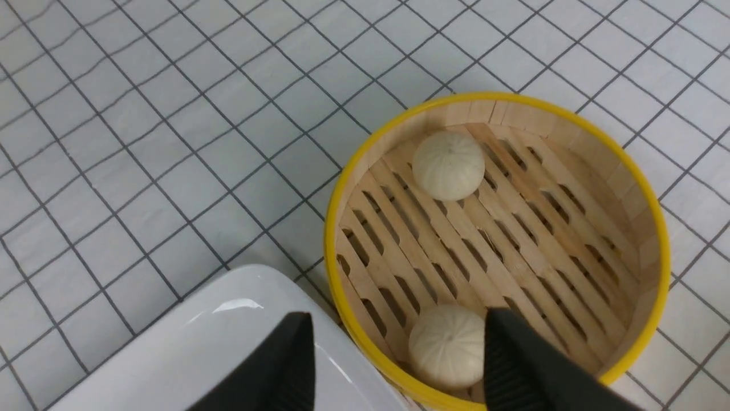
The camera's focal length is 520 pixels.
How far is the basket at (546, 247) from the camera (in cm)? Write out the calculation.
Physical size ≈ 21.7 cm
Edge pixels: (329, 281), (660, 212)
Size in the image = √((660 − 329)² + (281 − 212)²) = 338 px
Distance = focal length × physical size ÷ size in the image = 520 × 21.7 ÷ 338 = 33.4 cm
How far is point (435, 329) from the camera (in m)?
0.318
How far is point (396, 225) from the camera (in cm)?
38.4
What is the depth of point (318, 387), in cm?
36.0
